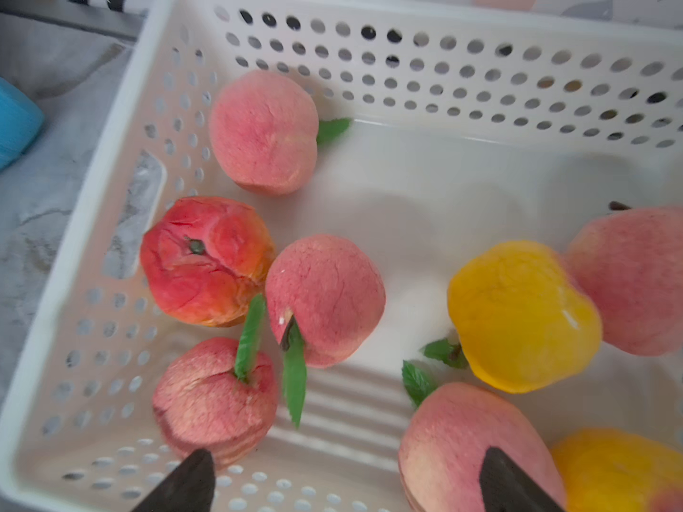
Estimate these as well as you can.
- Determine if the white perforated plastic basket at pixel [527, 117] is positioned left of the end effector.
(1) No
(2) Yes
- 1
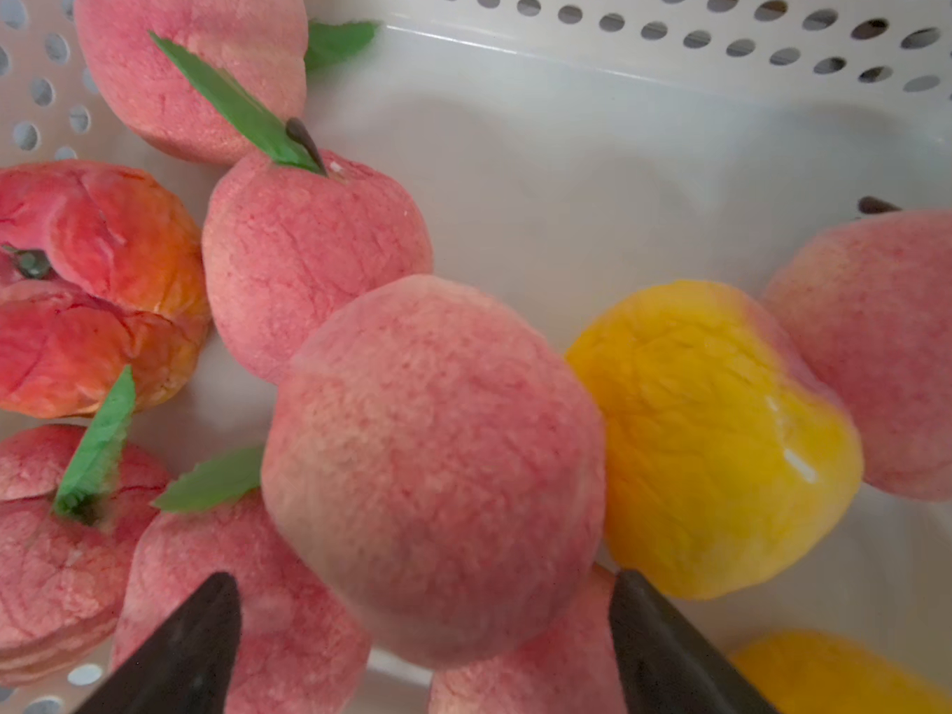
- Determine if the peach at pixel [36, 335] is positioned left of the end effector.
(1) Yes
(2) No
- 1
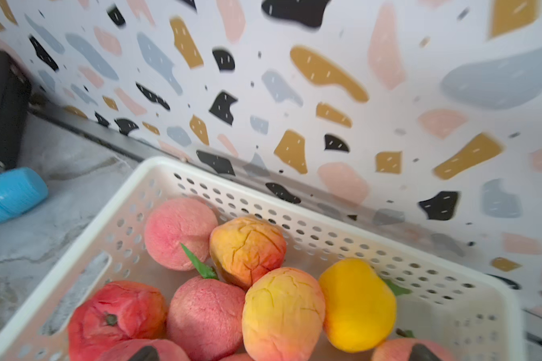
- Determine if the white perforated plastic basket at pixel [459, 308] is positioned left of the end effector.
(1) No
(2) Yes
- 1
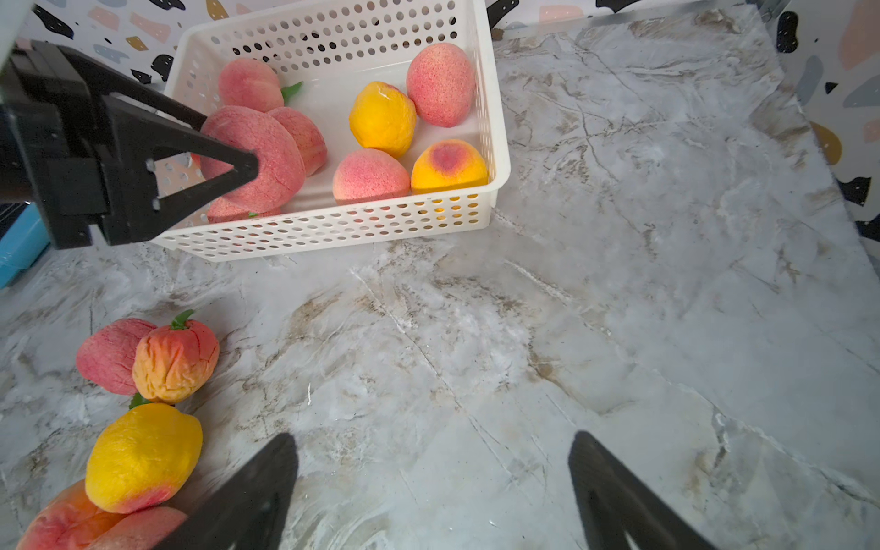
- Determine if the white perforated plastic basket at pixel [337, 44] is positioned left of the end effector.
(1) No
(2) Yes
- 2
